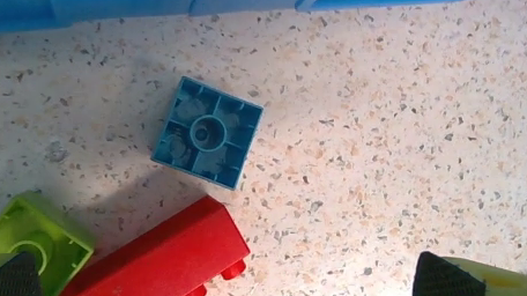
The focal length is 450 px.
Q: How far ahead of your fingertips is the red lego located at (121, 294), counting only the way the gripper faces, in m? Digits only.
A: 0.033
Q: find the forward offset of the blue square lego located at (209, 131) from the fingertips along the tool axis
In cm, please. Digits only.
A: 7.6
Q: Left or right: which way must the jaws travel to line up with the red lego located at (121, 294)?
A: left
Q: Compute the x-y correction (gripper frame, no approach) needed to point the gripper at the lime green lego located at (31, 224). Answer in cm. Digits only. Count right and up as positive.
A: (-6.6, -2.9)
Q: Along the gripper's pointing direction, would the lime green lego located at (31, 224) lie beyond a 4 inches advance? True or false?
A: false
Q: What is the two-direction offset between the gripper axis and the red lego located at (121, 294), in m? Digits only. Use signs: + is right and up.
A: (-0.033, -0.043)
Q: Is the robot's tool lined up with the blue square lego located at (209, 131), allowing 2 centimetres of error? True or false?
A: true
